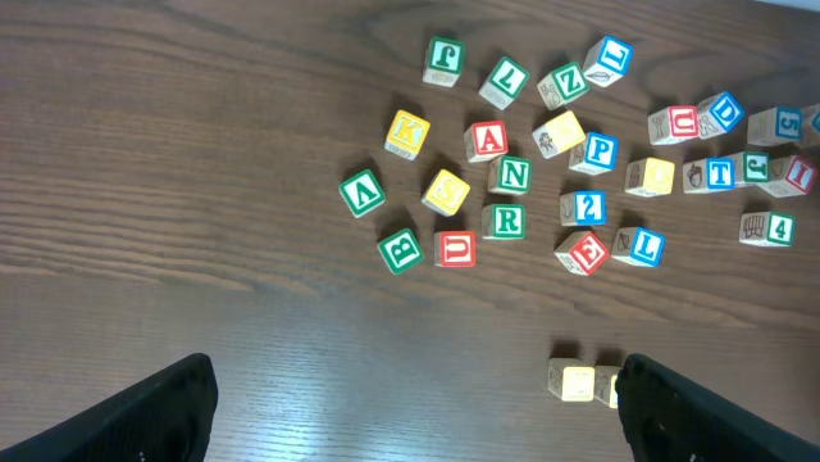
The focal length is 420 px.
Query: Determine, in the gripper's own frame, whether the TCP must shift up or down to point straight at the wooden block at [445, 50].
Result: Up
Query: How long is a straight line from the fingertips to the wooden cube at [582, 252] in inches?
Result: Roughly 12.6 inches
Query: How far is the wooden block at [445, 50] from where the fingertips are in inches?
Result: Roughly 13.1 inches
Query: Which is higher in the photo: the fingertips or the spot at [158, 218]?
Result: The spot at [158, 218]
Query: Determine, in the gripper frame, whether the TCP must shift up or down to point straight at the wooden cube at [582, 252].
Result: Down
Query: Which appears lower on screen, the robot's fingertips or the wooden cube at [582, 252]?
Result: The robot's fingertips
